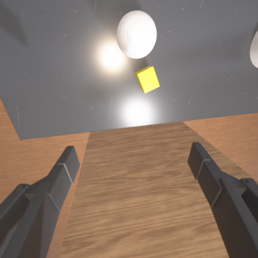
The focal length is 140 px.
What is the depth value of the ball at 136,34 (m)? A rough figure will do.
0.17 metres
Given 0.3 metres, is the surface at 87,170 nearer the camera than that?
nope
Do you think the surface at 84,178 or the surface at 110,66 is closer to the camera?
the surface at 110,66
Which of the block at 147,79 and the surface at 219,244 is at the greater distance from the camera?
the surface at 219,244
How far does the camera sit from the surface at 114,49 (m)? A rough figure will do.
0.23 metres
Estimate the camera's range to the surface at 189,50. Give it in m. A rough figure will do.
0.24 metres
